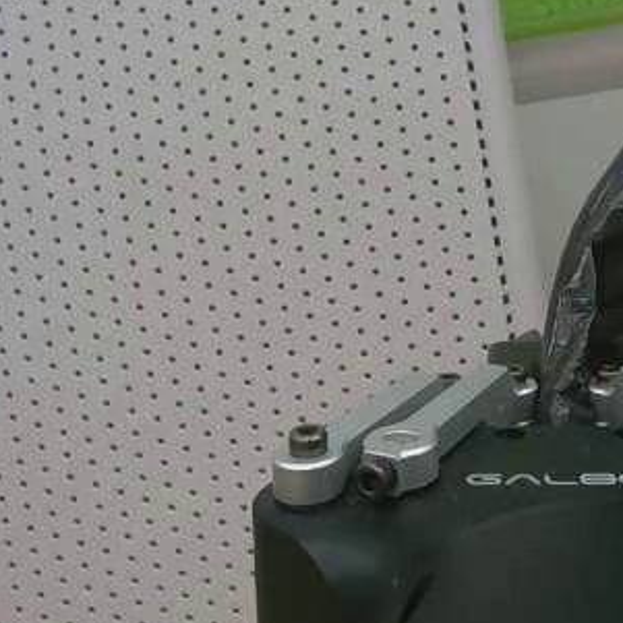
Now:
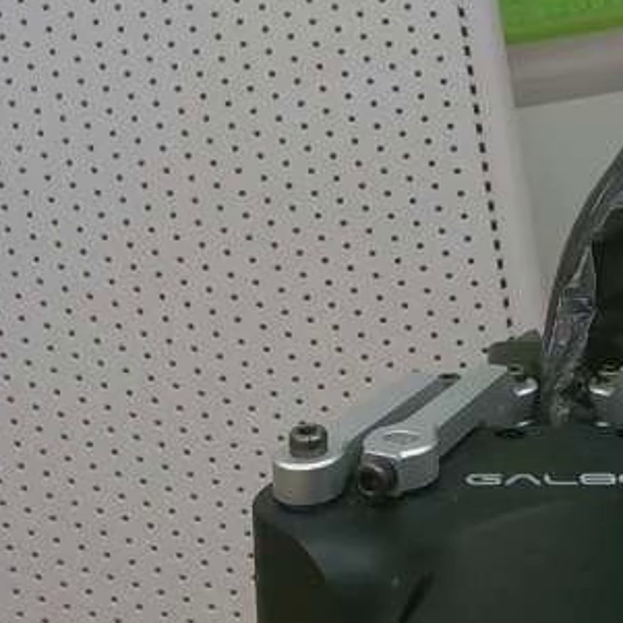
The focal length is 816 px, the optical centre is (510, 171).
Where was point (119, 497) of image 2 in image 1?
[118, 493]
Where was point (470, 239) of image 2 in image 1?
[470, 235]
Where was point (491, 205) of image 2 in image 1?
[491, 201]
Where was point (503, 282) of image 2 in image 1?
[503, 278]
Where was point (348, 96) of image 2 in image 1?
[348, 91]
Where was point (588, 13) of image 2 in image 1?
[588, 10]
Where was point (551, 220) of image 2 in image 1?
[551, 217]
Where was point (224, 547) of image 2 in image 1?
[223, 543]
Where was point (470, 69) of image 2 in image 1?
[471, 65]
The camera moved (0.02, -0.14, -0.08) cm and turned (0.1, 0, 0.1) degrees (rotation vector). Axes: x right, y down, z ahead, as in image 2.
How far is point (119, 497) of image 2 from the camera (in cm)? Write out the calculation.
In image 1: (118, 493)
Lens distortion: small
Corrected for the turn = (118, 493) rotated by (-0.1, 0, -0.1) degrees = (118, 495)
Shift in y = 495 - 497 = -2 px, too small to triangulate
Estimated depth ≈ 58.1 cm
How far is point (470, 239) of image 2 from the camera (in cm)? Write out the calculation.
In image 1: (470, 235)
Lens distortion: small
Corrected for the turn = (470, 235) rotated by (-0.1, 0, -0.1) degrees = (470, 237)
Shift in y = 237 - 239 = -2 px, too small to triangulate
Estimated depth ≈ 57.8 cm
